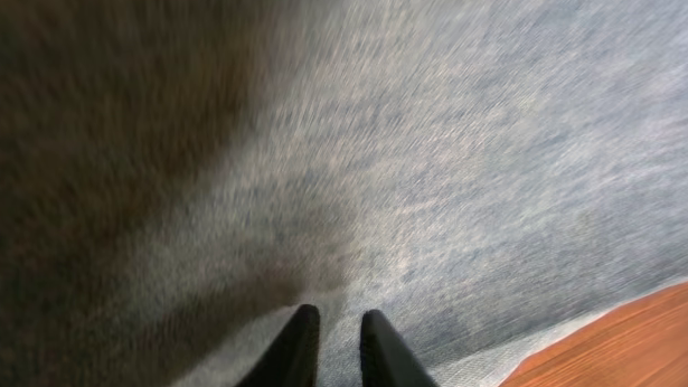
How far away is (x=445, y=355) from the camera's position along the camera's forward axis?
15.6 centimetres

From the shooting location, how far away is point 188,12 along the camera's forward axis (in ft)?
0.245

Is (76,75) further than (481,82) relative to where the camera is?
No

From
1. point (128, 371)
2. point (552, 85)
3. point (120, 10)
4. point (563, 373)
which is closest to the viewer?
point (120, 10)

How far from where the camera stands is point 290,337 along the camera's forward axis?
0.073 m

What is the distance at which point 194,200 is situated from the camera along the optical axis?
89mm

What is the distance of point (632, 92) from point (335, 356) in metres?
0.149

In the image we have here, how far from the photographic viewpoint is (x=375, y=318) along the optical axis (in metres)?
0.085

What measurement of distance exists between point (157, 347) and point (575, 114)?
156 mm

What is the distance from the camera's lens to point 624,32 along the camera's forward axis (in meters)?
0.125

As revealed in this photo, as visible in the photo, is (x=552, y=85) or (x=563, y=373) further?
(x=563, y=373)

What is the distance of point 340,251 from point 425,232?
31 mm

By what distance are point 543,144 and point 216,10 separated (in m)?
0.114

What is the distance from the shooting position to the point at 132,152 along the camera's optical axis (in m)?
0.080

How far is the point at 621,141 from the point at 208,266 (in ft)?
0.533

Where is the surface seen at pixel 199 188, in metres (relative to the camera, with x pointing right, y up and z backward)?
(-0.035, 0.001, -0.089)

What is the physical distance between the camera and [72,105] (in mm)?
73

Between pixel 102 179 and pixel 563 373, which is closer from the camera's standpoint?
pixel 102 179

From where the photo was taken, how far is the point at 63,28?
0.224 feet

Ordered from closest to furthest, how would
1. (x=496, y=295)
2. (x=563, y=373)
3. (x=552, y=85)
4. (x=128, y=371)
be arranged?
1. (x=128, y=371)
2. (x=552, y=85)
3. (x=496, y=295)
4. (x=563, y=373)

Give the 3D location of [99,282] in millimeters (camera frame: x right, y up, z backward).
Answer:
(-60, -22, -87)

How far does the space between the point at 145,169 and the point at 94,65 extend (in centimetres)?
2.3

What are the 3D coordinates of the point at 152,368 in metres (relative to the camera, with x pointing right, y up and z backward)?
(-0.054, -0.050, -0.102)
